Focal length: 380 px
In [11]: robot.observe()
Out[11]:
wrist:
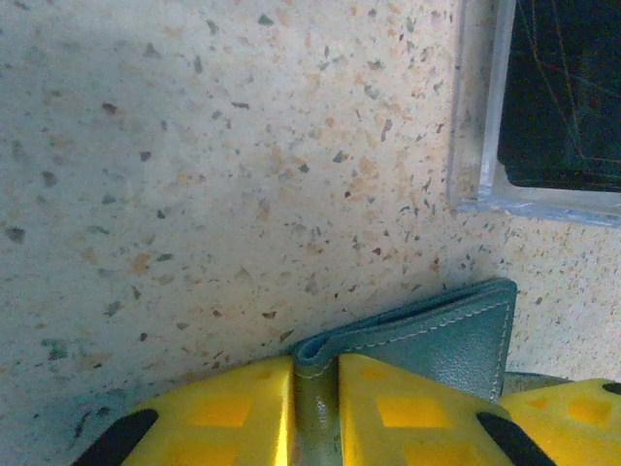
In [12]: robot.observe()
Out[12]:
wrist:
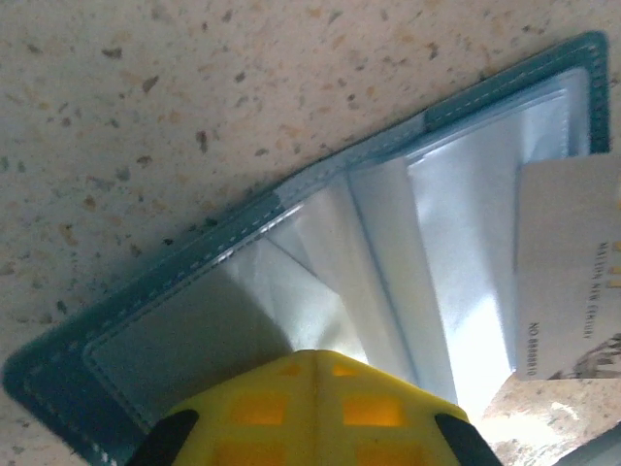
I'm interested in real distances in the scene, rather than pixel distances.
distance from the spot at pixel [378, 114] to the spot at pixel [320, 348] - 6.2 centimeters
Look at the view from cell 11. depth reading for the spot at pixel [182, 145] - 6.5 centimeters
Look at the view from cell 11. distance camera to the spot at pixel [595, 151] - 8.5 centimeters
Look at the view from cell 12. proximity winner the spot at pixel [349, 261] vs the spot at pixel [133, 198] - The spot at pixel [133, 198]
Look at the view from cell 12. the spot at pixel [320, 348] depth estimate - 10.2 centimeters
